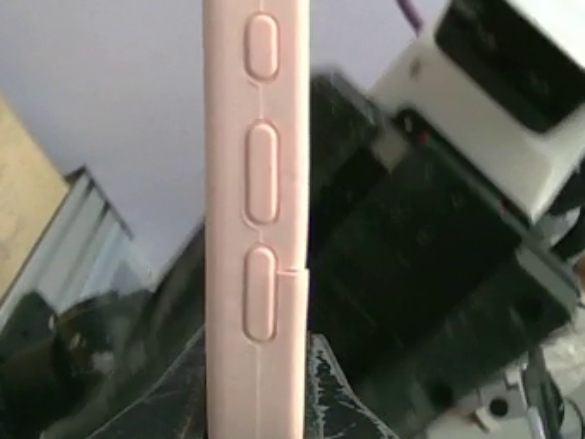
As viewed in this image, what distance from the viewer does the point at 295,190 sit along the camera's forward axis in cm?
8.6

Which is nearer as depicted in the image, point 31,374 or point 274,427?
point 274,427

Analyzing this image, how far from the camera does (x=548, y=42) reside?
0.543 ft

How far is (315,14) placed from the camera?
70.3 cm

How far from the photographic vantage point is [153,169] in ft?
2.645

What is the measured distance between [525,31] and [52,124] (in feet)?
2.259

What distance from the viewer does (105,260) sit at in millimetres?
783

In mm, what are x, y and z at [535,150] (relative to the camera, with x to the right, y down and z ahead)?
(66, -19, 199)

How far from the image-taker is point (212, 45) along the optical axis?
0.274 ft

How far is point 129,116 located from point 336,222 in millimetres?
599

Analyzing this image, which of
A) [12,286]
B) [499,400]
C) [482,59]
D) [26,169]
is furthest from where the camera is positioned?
[499,400]

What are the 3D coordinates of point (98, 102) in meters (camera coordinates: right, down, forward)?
(-0.200, -0.121, 0.768)

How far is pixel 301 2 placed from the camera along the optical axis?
0.272ft

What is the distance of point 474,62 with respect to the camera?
195 millimetres

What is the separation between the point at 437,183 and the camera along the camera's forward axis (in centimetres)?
19.9

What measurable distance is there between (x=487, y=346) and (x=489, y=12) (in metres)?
0.084

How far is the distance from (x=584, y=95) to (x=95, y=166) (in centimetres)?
69.7

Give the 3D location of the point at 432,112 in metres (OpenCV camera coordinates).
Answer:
(0.039, -0.030, 0.206)

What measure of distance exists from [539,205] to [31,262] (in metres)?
0.559

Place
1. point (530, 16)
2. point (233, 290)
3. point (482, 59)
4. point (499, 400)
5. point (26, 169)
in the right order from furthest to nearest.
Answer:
1. point (499, 400)
2. point (26, 169)
3. point (482, 59)
4. point (530, 16)
5. point (233, 290)

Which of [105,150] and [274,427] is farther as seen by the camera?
[105,150]

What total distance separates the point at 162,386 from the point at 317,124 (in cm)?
10.4

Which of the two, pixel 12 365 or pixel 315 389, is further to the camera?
pixel 12 365
